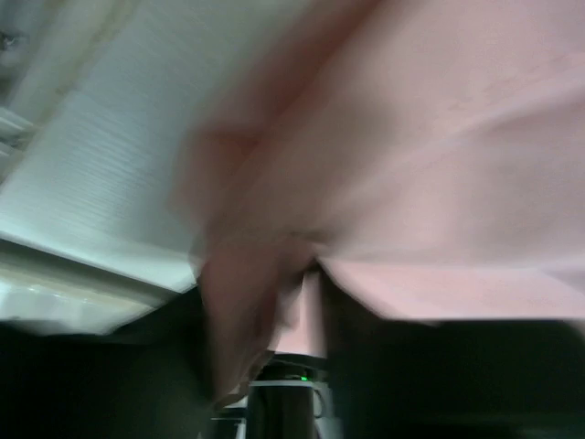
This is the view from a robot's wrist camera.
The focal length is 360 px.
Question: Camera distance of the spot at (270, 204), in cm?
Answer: 11.1

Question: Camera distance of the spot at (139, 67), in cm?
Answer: 7.1

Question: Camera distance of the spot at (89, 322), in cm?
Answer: 21.6

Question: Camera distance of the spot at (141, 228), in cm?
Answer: 12.9

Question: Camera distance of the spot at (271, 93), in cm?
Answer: 7.7

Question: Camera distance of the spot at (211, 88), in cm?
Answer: 7.6

